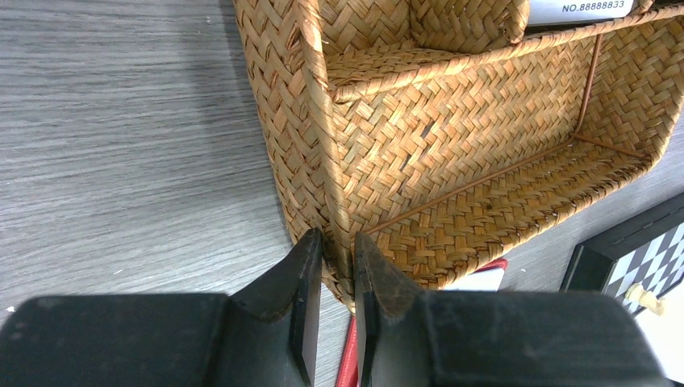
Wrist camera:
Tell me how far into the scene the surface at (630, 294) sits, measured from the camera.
Approximately 0.436 meters
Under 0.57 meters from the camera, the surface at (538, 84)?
Yes
